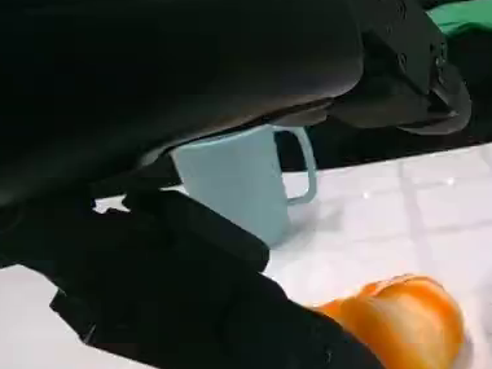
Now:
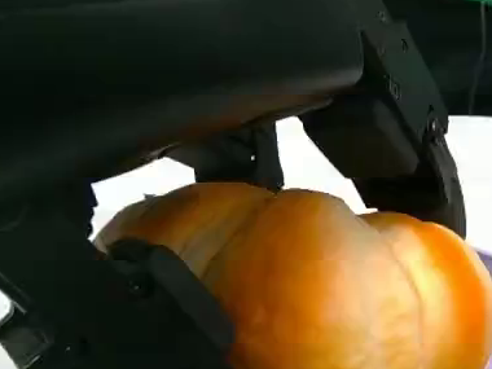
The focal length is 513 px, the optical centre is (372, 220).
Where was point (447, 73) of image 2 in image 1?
out of view
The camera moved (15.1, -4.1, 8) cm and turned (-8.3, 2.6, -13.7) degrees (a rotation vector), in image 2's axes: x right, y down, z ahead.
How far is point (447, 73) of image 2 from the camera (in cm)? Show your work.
Match in image 1: out of view, so can't triangulate
Depth by eye ~ 63.2 cm
